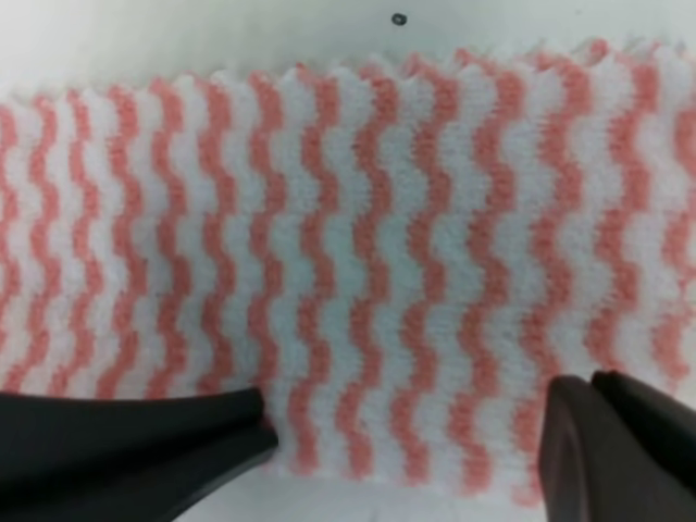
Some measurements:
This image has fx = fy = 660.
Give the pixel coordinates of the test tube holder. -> Not in this picture.
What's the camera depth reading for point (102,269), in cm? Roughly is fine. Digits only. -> 19
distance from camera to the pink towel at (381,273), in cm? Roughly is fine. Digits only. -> 17
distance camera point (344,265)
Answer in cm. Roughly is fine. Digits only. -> 17
